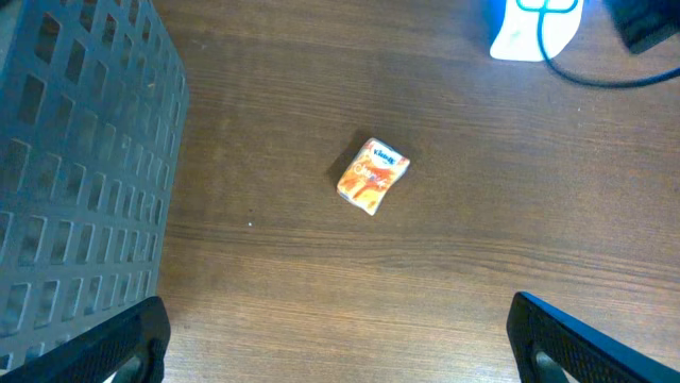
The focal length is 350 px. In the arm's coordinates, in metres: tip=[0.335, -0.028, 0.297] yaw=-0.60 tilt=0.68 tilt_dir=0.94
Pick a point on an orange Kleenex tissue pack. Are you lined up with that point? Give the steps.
Orange Kleenex tissue pack: at (376, 169)
Spot straight below the gripper: (332, 281)
Gap right in the picture ~ 0.049 m
Gap up in the picture ~ 0.125 m
Picture right, in the arm's axes = (cos(yaw), sin(yaw)) = (cos(-0.60), sin(-0.60)) = (0.825, -0.565)
Picture up, in the arm's axes = (-sin(yaw), cos(yaw)) = (0.565, 0.825)
Move = gap right * picture right + gap up * picture up = 0.049 * (0.825, -0.565) + 0.125 * (0.565, 0.825) = (0.111, 0.075) m
Goal = tip + move = (0.335, -0.028) + (0.111, 0.075) = (0.446, 0.047) m
Length of the move = sqrt(0.111**2 + 0.075**2) = 0.134 m
Lined up (within 0.02 m)? 0.134 >= 0.02, so no
